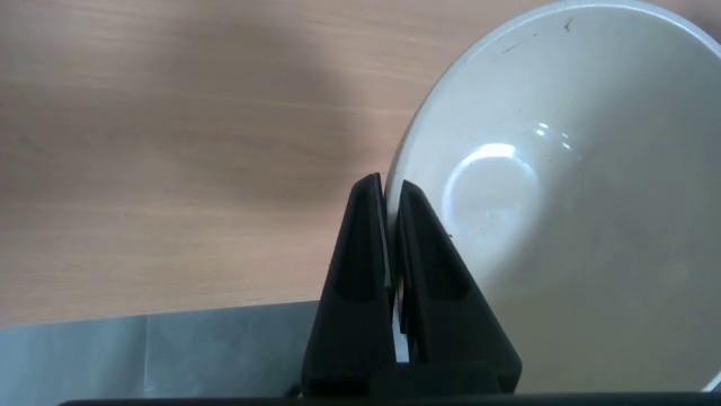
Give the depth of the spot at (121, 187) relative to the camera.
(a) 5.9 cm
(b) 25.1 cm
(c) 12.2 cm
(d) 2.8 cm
(b)
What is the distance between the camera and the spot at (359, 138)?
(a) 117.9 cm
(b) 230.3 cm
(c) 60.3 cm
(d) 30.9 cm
(d)
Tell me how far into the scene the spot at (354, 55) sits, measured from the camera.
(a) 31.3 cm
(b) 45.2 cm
(a)
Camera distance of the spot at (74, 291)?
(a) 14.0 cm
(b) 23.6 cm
(b)
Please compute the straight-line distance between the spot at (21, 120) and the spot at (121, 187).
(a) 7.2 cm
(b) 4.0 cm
(a)
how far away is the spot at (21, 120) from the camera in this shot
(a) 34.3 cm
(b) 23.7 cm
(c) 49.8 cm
(b)
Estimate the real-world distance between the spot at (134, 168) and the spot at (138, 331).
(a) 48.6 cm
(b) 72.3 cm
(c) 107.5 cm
(b)
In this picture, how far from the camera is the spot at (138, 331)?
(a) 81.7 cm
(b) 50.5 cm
(a)
